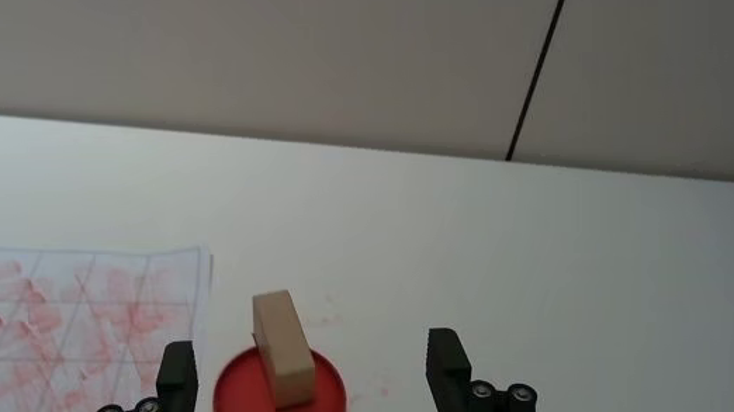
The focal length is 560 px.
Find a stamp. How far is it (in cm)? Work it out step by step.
Pixel: (281, 352)
Endpoints: (265, 293), (301, 404)
Apparent size = sqrt((301 - 265)^2 + (404 - 293)^2) = 117 px
Actual size ≈ 5.4 cm
Distance from the camera = focal length * actual size / apparent size = 560 * 5.4 / 117 = 25.8 cm
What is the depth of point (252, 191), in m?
0.39
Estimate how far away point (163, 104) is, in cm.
43.1
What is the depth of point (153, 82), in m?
0.42
